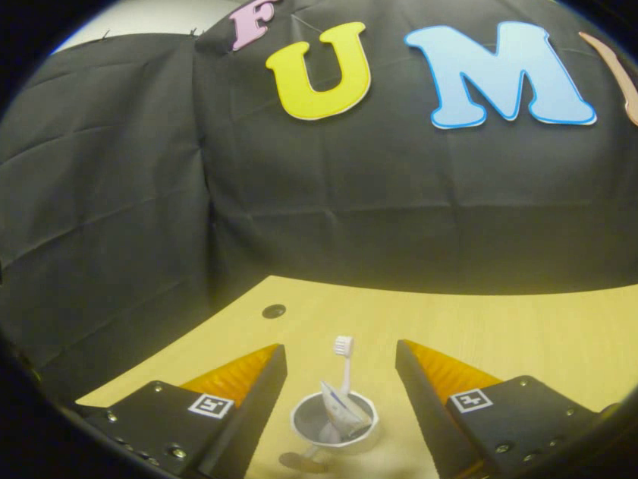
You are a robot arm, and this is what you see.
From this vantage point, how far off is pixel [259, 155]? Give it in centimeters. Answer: 68.9 centimeters
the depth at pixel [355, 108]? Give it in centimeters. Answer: 49.1 centimeters
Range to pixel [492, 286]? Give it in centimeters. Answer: 44.0 centimeters
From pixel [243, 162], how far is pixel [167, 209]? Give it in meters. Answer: 0.348 meters
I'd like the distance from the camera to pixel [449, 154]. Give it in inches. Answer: 16.2 inches
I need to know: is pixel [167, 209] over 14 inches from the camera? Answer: yes
